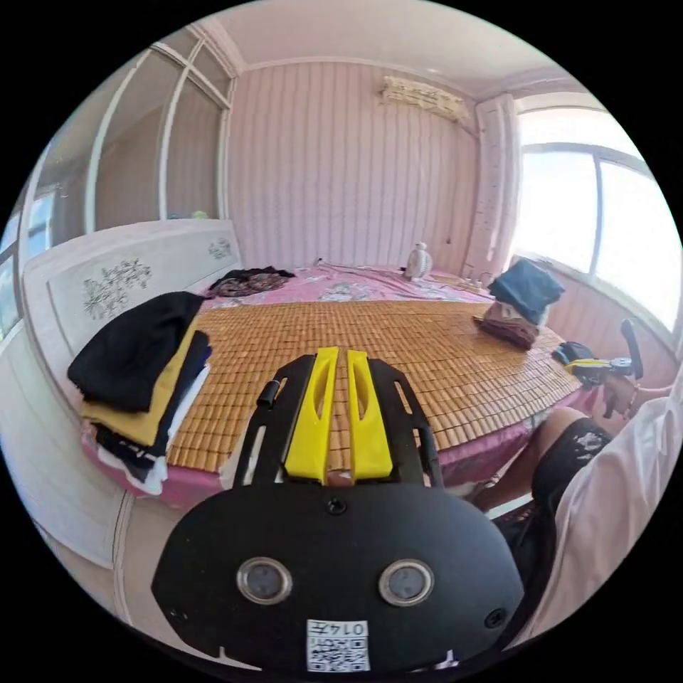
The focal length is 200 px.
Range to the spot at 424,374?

55.7 cm

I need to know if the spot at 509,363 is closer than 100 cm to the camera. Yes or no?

yes

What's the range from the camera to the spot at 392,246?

196.1 cm

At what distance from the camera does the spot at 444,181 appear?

155.8 cm

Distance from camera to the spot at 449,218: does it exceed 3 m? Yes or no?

no

